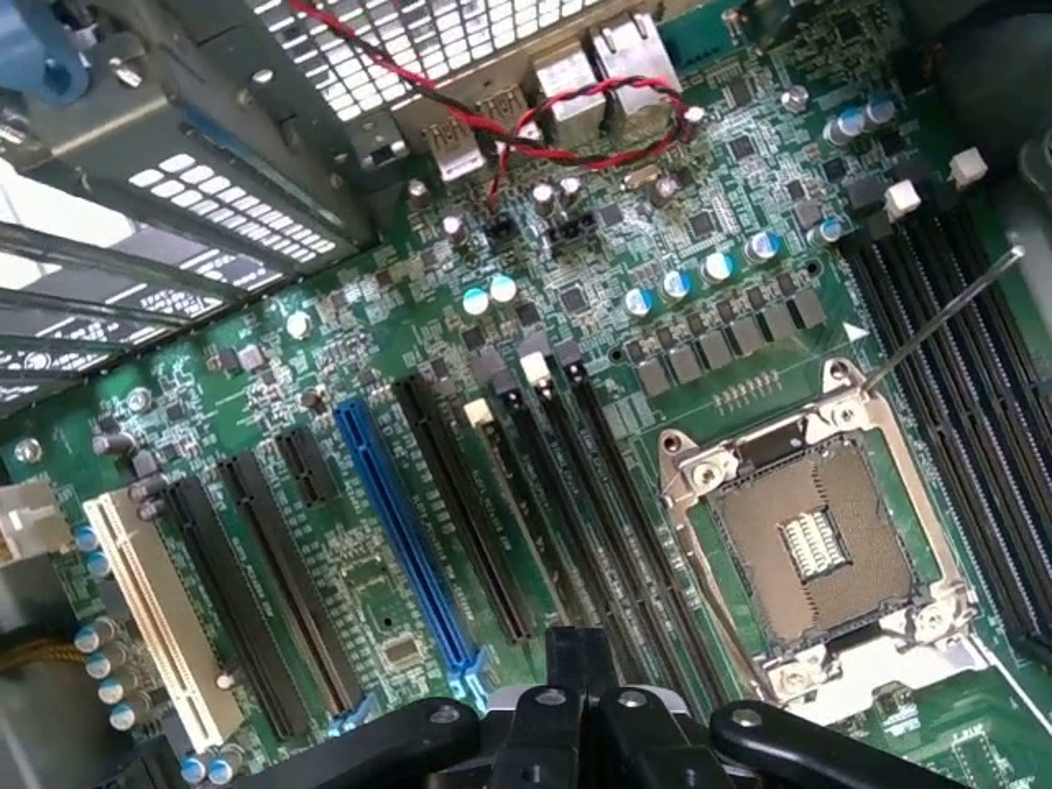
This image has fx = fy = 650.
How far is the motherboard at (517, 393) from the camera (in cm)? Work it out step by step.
Real span ≈ 31.0 cm
Edges: (61, 393), (1038, 393)
Span in pixels = 1038 − 61 = 977 px
Distance = focal length × real span / span in pixels = 650 × 31.0 / 977 = 20.6 cm
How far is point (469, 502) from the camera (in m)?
0.20
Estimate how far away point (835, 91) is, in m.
0.20
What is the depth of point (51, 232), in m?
0.12
